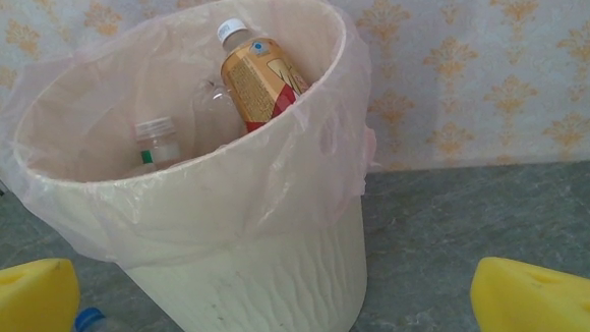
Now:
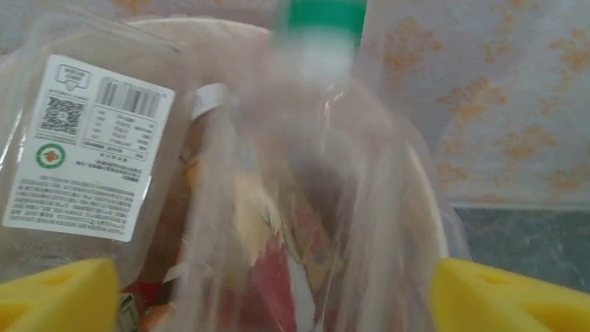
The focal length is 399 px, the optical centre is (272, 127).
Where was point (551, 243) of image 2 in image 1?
[559, 186]
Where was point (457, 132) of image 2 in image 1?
[448, 91]
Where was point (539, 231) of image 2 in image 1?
[548, 178]
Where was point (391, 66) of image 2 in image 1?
[378, 37]
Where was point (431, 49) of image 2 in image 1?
[403, 18]
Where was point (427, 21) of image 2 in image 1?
out of view
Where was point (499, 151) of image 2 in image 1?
[492, 106]
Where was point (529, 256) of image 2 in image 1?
[538, 196]
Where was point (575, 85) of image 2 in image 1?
[526, 33]
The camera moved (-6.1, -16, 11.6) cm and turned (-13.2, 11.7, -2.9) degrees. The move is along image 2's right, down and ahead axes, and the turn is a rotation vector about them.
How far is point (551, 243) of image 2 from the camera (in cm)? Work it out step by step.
Same point in image 1: (559, 186)
Lens distortion: small
Without the rotation = (559, 186) rotated by (13.2, -11.7, 2.9) degrees = (447, 103)
Disparity in y = 103 - 243 = -140 px
Pixels from centre = 103 - 127 = -24 px
Depth = (focal length · move down - pixels from centre · move ahead) / disparity = (399 · (-16) - (-24) · 11.6) / (-140) = (-6384 - (-278.4)) / (-140) = -6105.6 / (-140) = 43.6 cm
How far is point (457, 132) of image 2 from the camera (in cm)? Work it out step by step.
Same point in image 1: (448, 91)
Lens distortion: small
Without the rotation = (448, 91) rotated by (13.2, -11.7, 2.9) degrees = (367, 7)
Disparity in y = 7 - 132 = -125 px
Pixels from centre = 7 - 127 = -120 px
Depth = (focal length · move down - pixels from centre · move ahead) / disparity = (399 · (-16) - (-120) · 11.6) / (-125) = (-6384 - (-1392)) / (-125) = -4992 / (-125) = 39.9 cm
